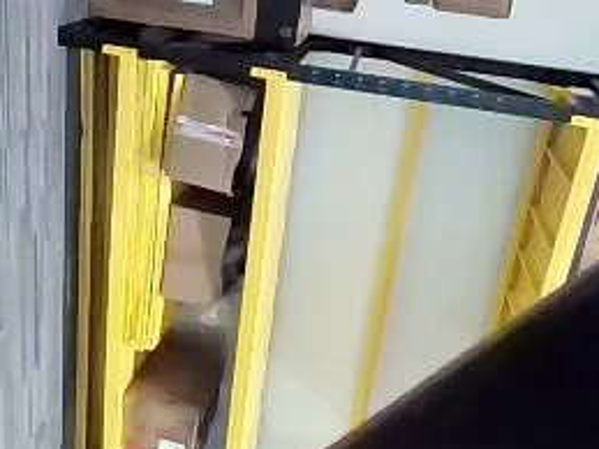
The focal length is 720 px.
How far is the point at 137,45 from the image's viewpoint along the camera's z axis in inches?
63.51

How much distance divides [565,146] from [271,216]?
724 millimetres

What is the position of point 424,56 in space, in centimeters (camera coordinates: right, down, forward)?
(30.6, -40.7, 173.3)

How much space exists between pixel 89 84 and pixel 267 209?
559 mm

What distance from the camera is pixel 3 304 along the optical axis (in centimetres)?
167.4

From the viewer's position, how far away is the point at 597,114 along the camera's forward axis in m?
1.520

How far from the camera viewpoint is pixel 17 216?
1.655 meters

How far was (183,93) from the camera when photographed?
167.6 centimetres

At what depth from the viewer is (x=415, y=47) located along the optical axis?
1.814m

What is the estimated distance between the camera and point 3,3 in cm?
142.6

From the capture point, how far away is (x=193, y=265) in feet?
6.212

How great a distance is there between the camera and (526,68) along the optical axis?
1.778m

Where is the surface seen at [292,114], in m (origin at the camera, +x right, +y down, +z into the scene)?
(-0.015, -0.279, 1.806)

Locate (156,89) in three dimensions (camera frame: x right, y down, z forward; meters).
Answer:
(-0.345, -0.326, 1.693)
